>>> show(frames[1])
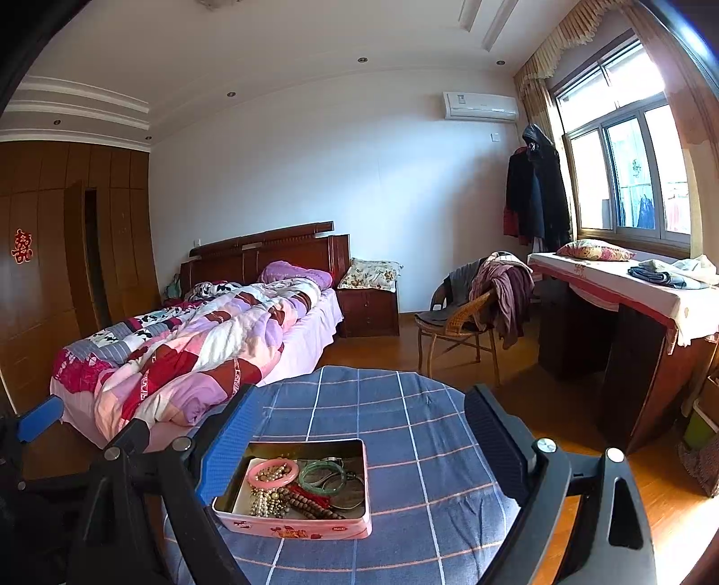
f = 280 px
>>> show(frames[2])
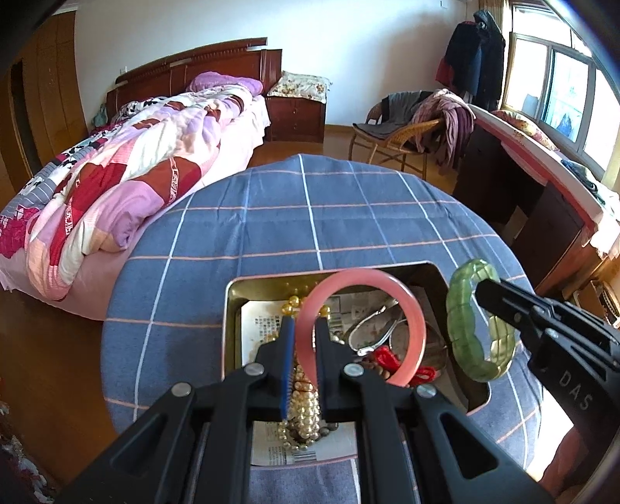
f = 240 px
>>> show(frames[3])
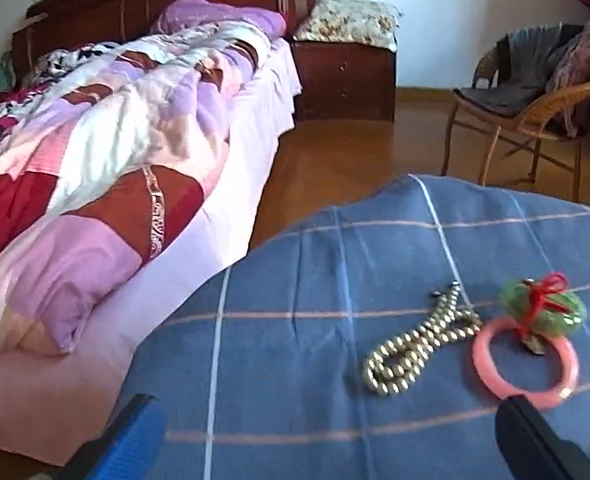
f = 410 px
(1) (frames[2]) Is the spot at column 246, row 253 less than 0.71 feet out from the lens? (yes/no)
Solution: No
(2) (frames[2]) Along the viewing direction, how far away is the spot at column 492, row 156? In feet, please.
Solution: About 3 feet.
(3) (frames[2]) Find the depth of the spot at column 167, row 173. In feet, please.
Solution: 2 feet, roughly.
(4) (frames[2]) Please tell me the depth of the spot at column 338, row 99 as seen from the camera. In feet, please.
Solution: 6 feet or so.
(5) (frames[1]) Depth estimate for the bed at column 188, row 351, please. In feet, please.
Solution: The depth is 3 feet.
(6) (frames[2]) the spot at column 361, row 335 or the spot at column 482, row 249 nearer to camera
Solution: Going with the spot at column 361, row 335.
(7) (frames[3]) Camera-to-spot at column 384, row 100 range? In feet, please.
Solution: Its depth is about 6 feet.
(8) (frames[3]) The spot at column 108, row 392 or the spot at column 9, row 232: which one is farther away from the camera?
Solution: The spot at column 9, row 232 is further away.
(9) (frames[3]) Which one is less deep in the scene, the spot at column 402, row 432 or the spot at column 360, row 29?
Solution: It looks like the spot at column 402, row 432 is nearer.
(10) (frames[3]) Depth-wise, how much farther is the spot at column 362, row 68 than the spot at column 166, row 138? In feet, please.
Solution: Around 4 feet deeper.
